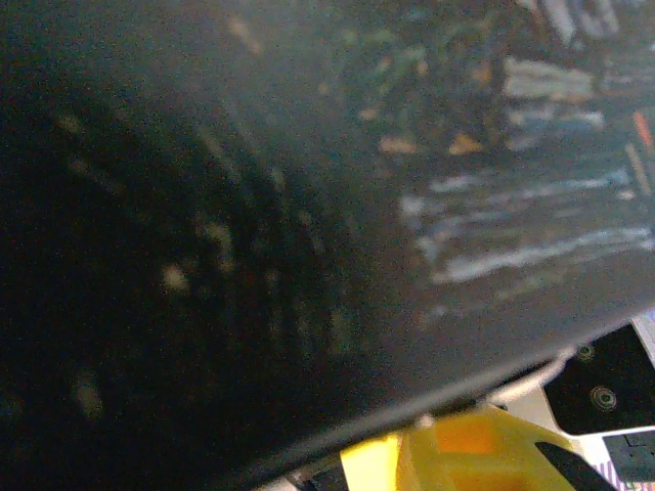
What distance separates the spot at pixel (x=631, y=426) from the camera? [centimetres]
Approx. 14.2 centimetres

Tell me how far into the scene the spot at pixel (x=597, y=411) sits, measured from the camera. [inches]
Approx. 5.9 inches

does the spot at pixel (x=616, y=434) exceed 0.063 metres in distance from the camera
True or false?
True

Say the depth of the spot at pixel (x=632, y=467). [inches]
Approx. 5.7 inches

